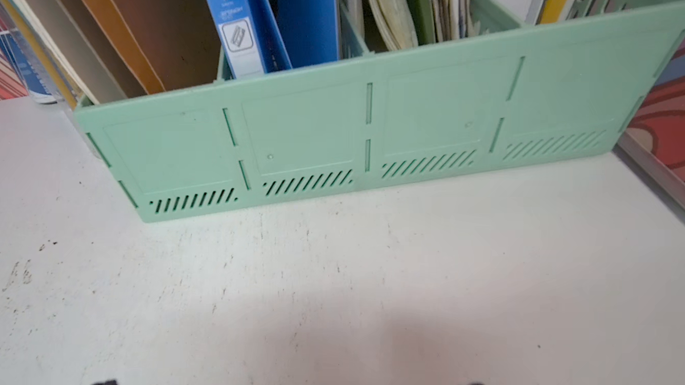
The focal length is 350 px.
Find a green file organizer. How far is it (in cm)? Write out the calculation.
Position in the image: (349, 136)
Endpoints: (113, 177), (682, 36)
Span in the image = √((682 - 113)² + (177 - 36)²) = 586 px
True span ≈ 32.8 cm
Distance = focal length × true span / span in the image = 350 × 32.8 / 586 = 19.6 cm
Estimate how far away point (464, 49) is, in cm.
17.6
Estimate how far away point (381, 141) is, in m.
0.214
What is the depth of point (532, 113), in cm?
20.7
